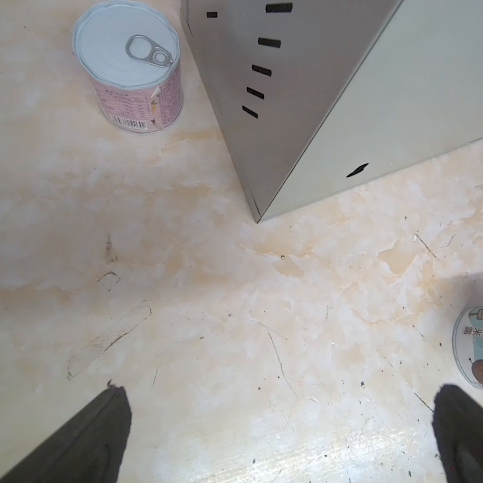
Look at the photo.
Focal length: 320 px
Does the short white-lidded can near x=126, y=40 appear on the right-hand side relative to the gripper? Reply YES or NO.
NO

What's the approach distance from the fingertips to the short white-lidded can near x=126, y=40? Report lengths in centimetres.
about 21.5 centimeters

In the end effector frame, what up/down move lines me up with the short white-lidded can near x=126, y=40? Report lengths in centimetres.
up: 9.3 centimeters

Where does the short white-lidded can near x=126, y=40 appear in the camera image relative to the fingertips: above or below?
above

